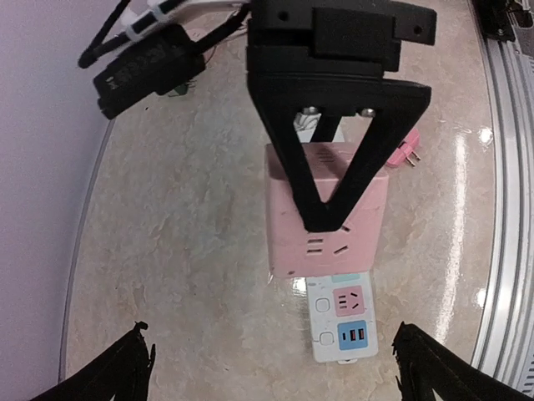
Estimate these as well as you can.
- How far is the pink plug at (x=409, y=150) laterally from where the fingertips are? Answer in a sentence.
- The TCP must translate sideways to align with the pink plug at (x=409, y=150), by 18.8 cm right.
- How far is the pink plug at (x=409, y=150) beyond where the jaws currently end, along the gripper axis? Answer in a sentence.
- To be level with the pink plug at (x=409, y=150), the gripper must still advance 28.7 cm.
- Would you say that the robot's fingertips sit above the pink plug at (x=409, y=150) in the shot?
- No.
